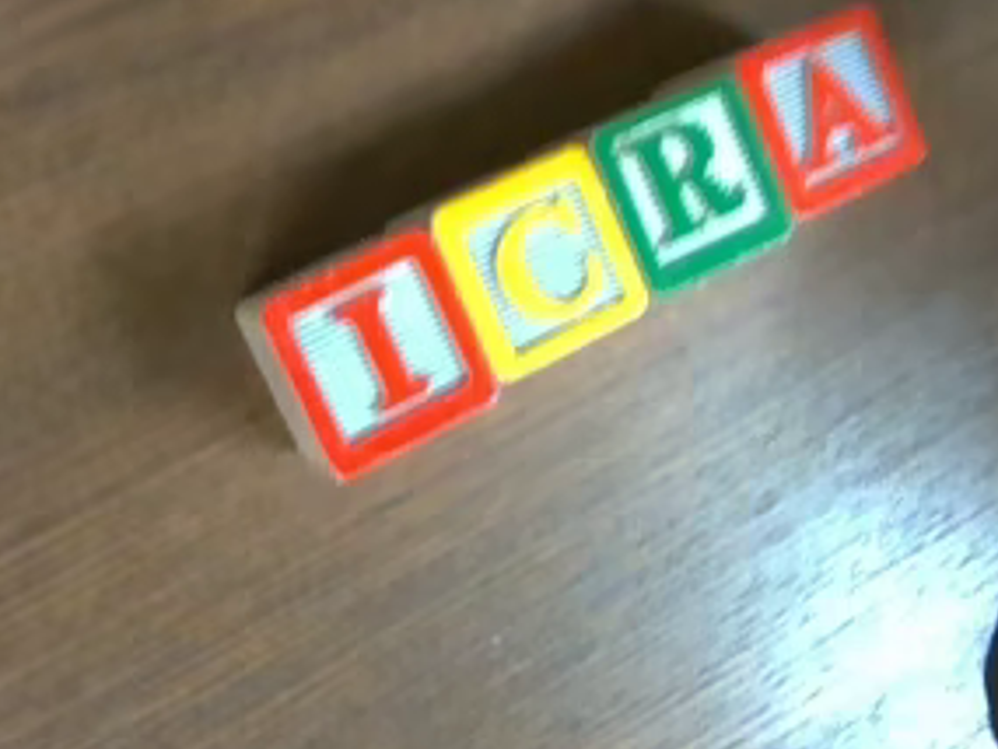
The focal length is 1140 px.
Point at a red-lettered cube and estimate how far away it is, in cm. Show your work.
Pixel: (362, 334)
Opposite edges: (279, 399), (464, 314)
Span in the image = sqrt((464 - 279)^2 + (399 - 314)^2) = 204 px
Physical span: about 3.2 cm
Depth = focal length * physical span / span in the image = 1140 * 3.2 / 204 = 17.9 cm
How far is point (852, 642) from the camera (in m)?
0.230
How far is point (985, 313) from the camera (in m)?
0.241
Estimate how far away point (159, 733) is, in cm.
19.7
